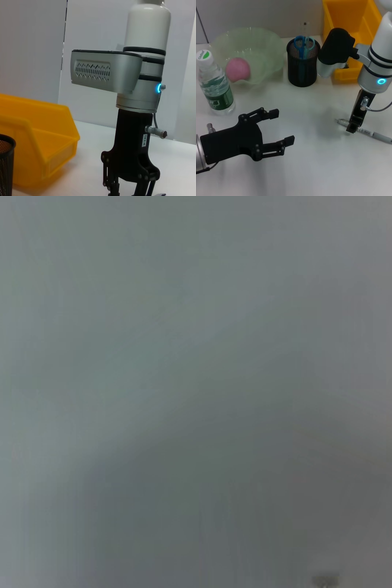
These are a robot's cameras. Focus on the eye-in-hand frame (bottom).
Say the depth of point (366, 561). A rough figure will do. About 19 centimetres
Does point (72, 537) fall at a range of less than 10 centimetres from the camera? No
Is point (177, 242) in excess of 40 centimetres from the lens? No
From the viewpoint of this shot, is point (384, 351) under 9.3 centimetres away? No
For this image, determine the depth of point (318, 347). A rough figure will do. About 20 centimetres
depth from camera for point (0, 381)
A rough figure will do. About 19 centimetres
